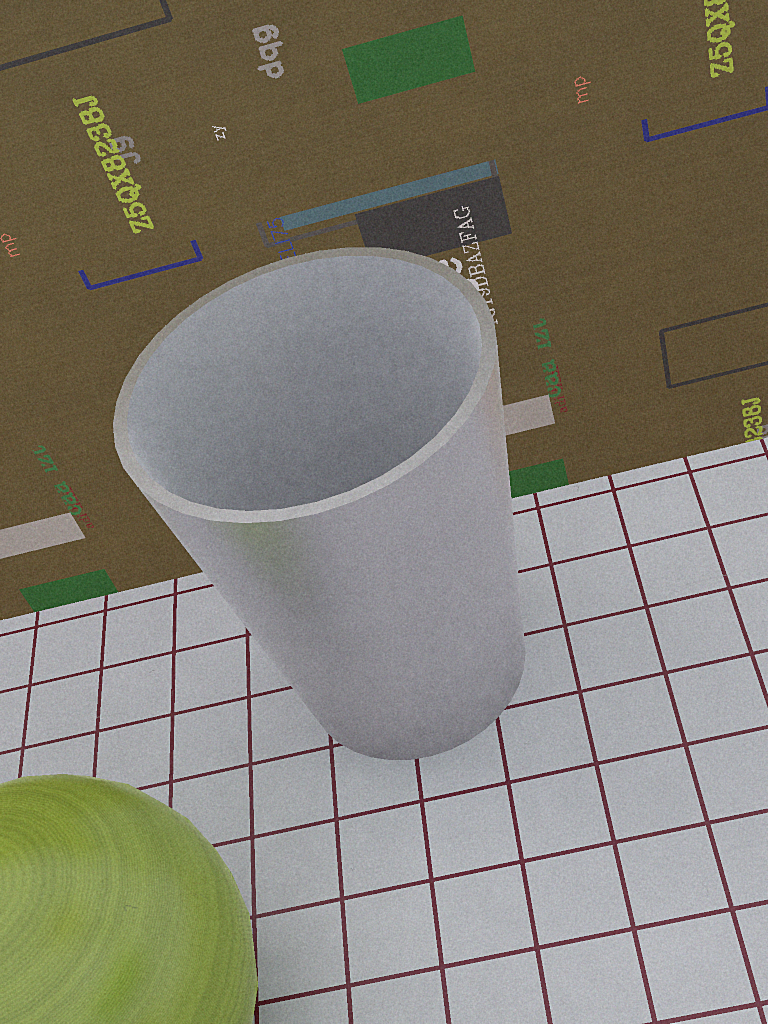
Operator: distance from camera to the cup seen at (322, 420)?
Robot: About 339 millimeters.
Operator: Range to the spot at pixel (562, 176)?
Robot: Its depth is about 710 millimeters.
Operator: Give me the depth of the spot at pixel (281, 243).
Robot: The camera is 724 millimeters from the spot at pixel (281, 243).
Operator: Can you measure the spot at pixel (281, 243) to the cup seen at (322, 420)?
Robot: roughly 404 millimeters
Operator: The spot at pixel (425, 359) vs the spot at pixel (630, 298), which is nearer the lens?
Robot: Pretty sure it's the spot at pixel (425, 359).
